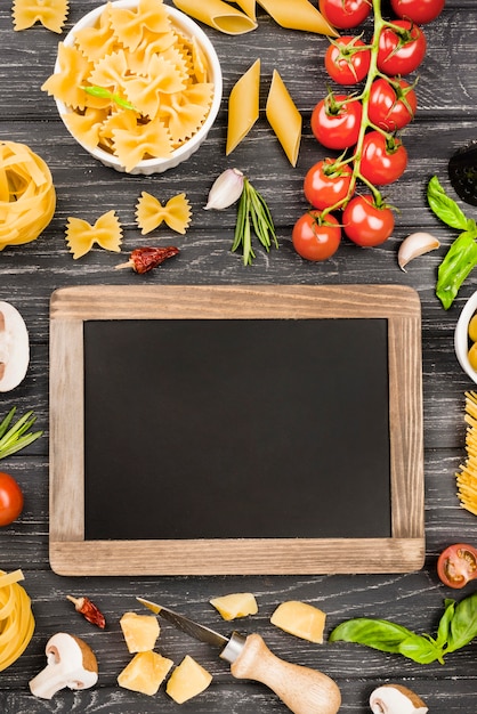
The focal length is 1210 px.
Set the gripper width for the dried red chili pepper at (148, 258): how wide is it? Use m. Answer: 0.014 meters
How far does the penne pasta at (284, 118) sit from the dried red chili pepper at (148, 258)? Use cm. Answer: 11.9 centimeters
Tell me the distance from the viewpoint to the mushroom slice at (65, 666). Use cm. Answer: 71.9 centimeters
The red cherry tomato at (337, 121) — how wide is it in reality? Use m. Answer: 0.032 meters
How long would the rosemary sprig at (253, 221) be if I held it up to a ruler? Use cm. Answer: 5.3 centimeters
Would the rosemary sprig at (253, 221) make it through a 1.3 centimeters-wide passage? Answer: no
